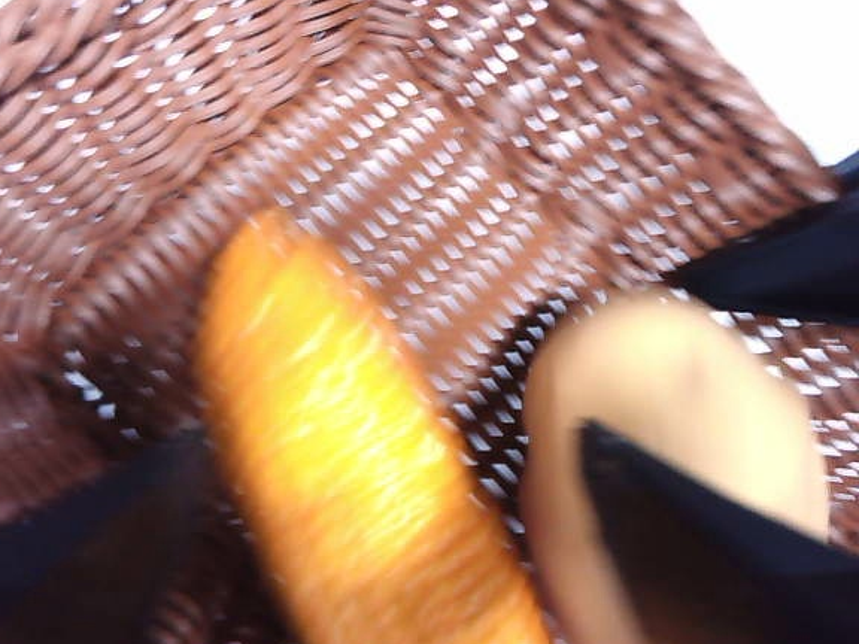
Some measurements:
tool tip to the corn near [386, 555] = 0.9 inches
